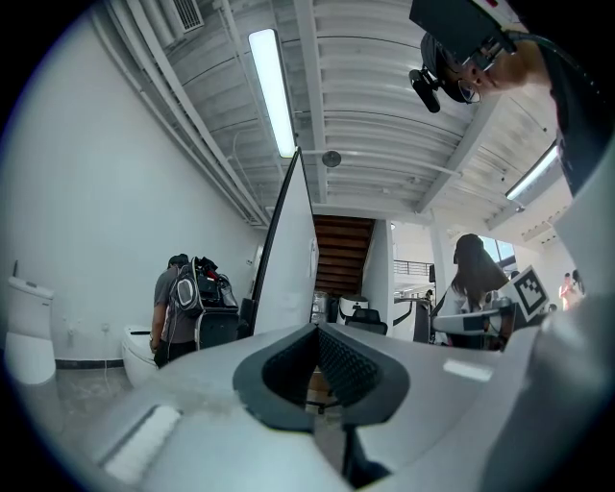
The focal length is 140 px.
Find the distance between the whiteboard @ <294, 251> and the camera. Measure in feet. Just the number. 2.1
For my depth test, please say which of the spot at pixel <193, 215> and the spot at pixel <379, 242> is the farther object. spot at pixel <379, 242>
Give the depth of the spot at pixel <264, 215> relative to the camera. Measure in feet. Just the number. 9.4
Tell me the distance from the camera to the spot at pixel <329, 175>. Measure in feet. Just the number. 6.7
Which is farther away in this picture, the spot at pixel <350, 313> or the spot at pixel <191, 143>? spot at pixel <350, 313>
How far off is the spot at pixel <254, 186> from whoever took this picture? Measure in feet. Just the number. 8.1
